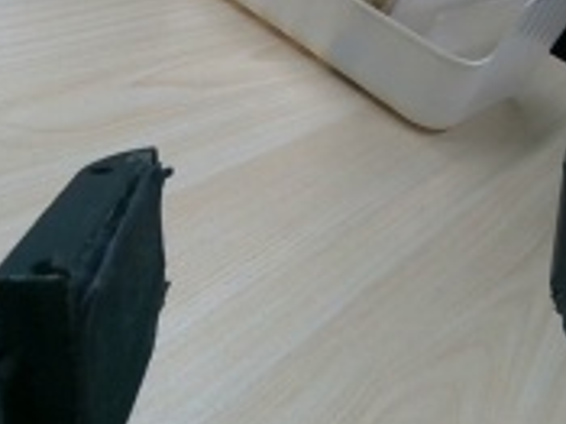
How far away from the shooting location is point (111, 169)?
0.090 m

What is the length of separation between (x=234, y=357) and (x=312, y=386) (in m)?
0.027

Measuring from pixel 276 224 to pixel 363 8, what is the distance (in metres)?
0.144

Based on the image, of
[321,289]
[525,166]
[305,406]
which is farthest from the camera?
[525,166]

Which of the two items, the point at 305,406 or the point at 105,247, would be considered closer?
the point at 105,247

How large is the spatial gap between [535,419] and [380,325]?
2.50 inches

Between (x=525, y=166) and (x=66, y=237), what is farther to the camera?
(x=525, y=166)

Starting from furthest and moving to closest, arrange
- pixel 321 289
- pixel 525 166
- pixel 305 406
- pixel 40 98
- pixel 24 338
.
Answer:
pixel 525 166 > pixel 40 98 > pixel 321 289 > pixel 305 406 > pixel 24 338

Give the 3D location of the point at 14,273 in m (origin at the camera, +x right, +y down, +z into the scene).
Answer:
(-0.025, 0.006, 0.068)

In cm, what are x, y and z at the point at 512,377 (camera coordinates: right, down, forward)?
(8.6, 6.1, 26.6)

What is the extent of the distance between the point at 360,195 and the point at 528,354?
10.0 cm

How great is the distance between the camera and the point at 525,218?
35.3 cm

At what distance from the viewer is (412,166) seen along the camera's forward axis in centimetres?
35.9

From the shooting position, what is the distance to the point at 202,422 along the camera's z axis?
213 mm

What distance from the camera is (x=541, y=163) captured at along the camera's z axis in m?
0.406

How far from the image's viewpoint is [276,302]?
25.8 centimetres

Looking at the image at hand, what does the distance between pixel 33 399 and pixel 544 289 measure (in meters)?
0.281

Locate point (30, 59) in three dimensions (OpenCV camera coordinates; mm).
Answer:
(-118, -72, 328)

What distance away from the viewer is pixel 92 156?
0.944 ft

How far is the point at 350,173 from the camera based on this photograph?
33.7 centimetres

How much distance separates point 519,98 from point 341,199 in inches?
8.40

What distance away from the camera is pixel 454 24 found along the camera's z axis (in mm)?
372

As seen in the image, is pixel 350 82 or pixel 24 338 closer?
pixel 24 338
